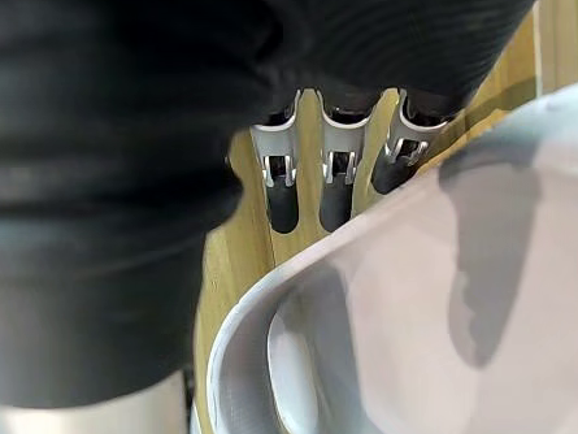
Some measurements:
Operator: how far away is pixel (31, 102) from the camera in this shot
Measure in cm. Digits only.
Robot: 4.0
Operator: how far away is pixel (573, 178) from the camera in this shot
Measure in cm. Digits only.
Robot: 10.0
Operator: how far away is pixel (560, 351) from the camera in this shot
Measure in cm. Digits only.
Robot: 11.3
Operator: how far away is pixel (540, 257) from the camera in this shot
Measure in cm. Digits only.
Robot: 11.2
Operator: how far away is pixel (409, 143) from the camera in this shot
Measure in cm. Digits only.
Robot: 12.7
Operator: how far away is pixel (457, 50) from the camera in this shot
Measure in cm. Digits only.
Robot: 7.3
